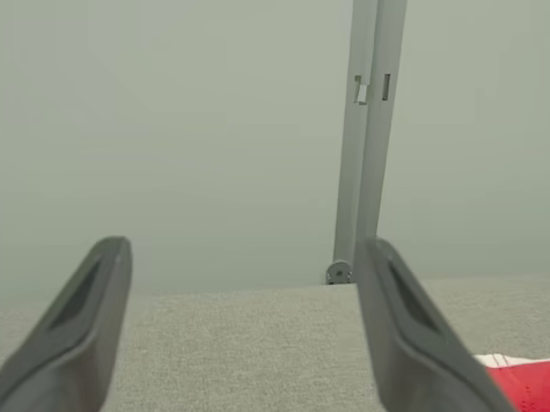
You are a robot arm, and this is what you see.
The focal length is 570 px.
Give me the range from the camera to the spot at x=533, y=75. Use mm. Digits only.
781
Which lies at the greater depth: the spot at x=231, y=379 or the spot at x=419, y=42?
spot at x=419, y=42
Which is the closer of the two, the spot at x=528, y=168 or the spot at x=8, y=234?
spot at x=8, y=234
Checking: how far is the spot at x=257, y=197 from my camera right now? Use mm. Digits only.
759
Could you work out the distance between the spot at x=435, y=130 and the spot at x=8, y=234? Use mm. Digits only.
584
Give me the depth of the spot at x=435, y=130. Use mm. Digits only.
786
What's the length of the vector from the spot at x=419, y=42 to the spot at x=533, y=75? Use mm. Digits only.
167
